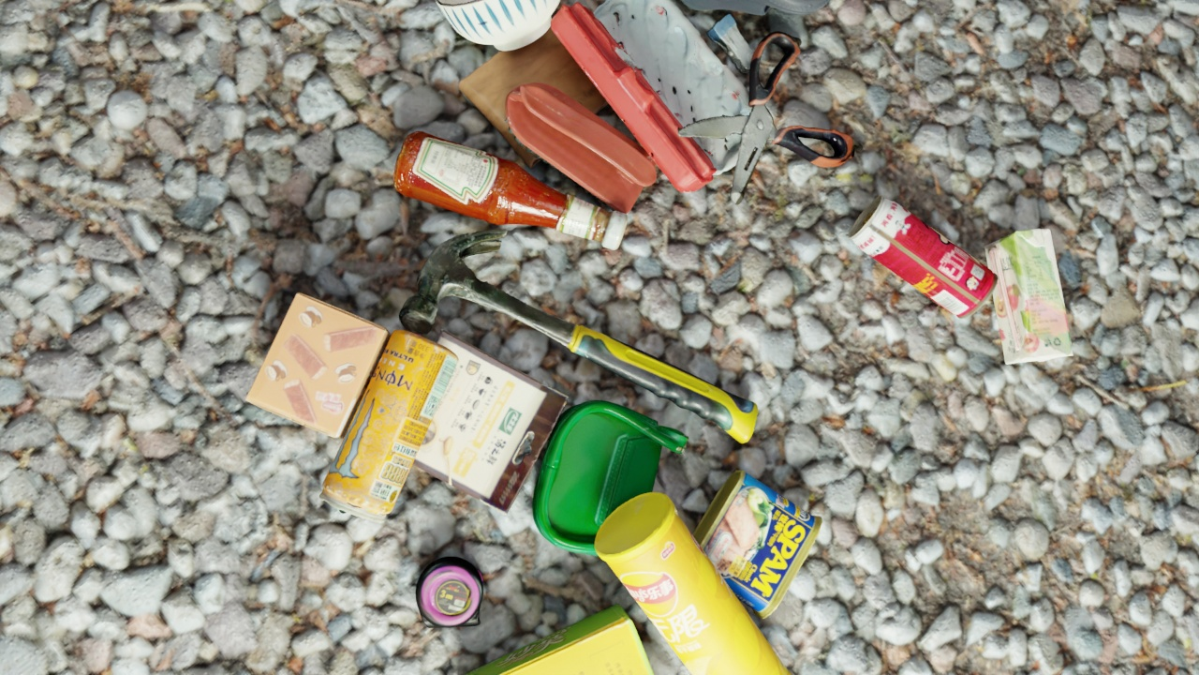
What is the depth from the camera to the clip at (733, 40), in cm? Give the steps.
Edge pixels: (710, 28), (748, 72)
Real size parallel to the image plane ≈ 5.6 cm
Size in the image = sqrt((748 - 710)^2 + (72 - 28)^2) = 58 px
Focal length ≈ 860 px
Distance = focal length * real size / size in the image = 860 * 5.6 / 58 = 83.0 cm
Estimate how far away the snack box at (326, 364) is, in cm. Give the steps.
Edge pixels: (344, 310), (292, 421)
Real size parallel to the image plane ≈ 10.1 cm
Size in the image = sqrt((344 - 292)^2 + (421 - 310)^2) = 123 px
Distance = focal length * real size / size in the image = 860 * 10.1 / 123 = 70.6 cm
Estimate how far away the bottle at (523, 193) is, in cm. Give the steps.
Edge pixels: (398, 157), (625, 232)
Real size parallel to the image plane ≈ 21.3 cm
Size in the image = sqrt((625 - 398)^2 + (232 - 157)^2) = 239 px
Distance = focal length * real size / size in the image = 860 * 21.3 / 239 = 76.6 cm
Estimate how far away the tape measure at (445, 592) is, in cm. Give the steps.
Edge pixels: (449, 556), (449, 627)
Real size parallel to the image plane ≈ 6.0 cm
Size in the image = 627 - 556 = 71 px
Distance = focal length * real size / size in the image = 860 * 6.0 / 71 = 72.7 cm
